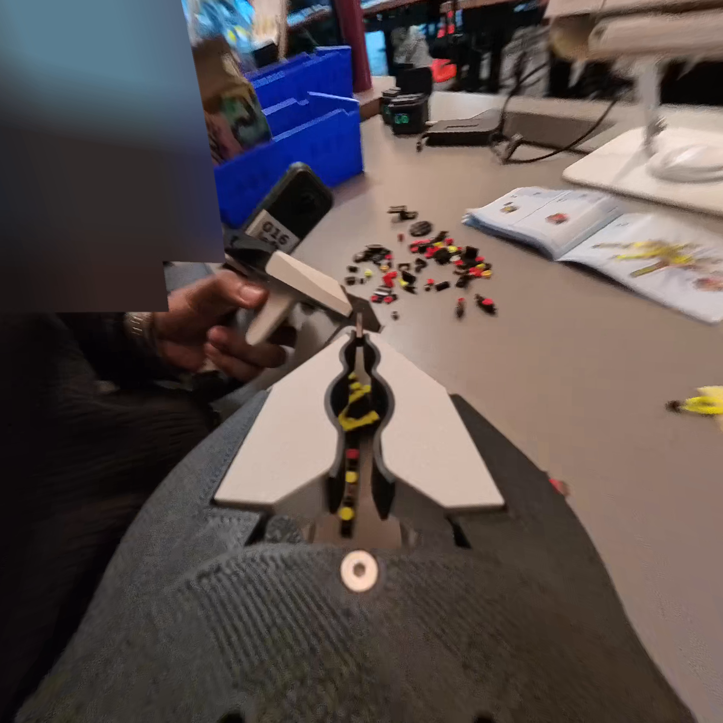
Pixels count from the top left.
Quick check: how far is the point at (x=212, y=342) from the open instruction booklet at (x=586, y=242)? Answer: about 372 millimeters
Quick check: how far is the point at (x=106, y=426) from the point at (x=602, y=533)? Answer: about 313 millimeters
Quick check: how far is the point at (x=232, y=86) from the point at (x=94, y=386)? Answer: about 522 millimeters
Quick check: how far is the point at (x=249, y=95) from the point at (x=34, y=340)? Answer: about 511 millimeters
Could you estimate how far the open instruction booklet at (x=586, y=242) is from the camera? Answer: about 316 millimeters
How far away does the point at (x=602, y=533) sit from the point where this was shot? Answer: about 173 millimeters
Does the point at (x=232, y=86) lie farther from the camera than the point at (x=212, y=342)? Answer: yes
